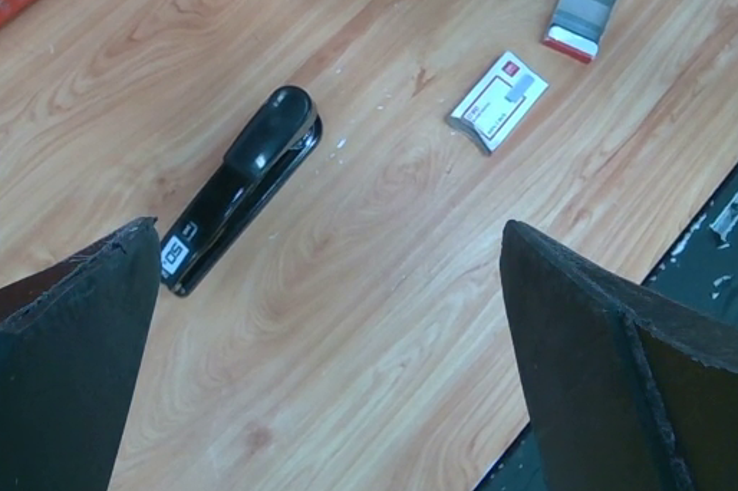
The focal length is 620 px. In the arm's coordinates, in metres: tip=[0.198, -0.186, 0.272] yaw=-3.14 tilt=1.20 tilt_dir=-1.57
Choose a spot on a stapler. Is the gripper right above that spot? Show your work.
Stapler: at (274, 145)
Going straight down, the gripper lands at: (324, 311)
Gap right in the picture ≈ -0.031 m
Gap up in the picture ≈ 0.091 m
Picture right, in the arm's axes = (cos(yaw), sin(yaw)) = (cos(-3.14), sin(-3.14)) = (-1.000, -0.002)
Picture up, in the arm's axes = (-sin(yaw), cos(yaw)) = (0.002, -1.000)
Move = gap right × picture right + gap up × picture up = -0.031 × (-1.000, -0.002) + 0.091 × (0.002, -1.000) = (0.031, -0.091) m
Target = tip + move = (0.198, -0.186) + (0.031, -0.091) = (0.229, -0.277) m
Distance to move = √(0.031² + (-0.091)²) = 0.096 m
Lined up (within 0.02 m)? 0.096 ≥ 0.02, so no
